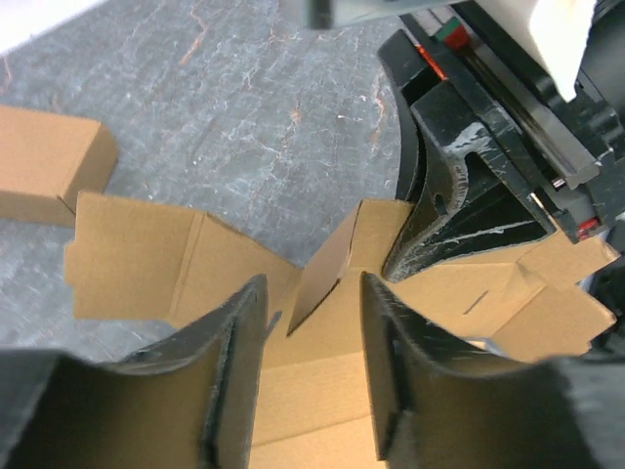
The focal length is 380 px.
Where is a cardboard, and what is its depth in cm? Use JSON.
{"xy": [55, 156], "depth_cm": 34.5}
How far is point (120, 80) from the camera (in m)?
0.467
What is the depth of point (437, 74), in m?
0.109
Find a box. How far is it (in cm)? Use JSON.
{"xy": [144, 261], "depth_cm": 18.2}
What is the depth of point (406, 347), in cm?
8.2
